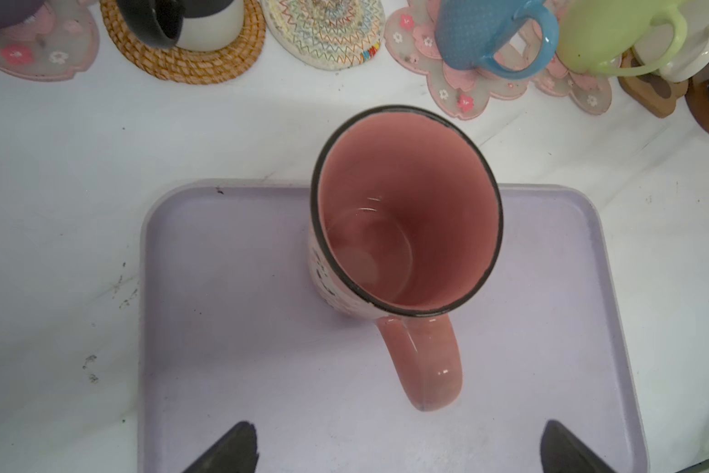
Projected onto the approach axis, the distance from the fingertips to the pink flower coaster at (46, 48) comes to 18.4 cm.
The lateral and vertical move bringing the gripper in line with the rattan coaster at (180, 65) is 15.8 cm left and 11.0 cm up.
Depth-wise, along the approach, the rattan coaster at (180, 65) lies in front of the fingers by 20.4 cm.
To line up with the pink flower coaster at (46, 48), the gripper must shift left.
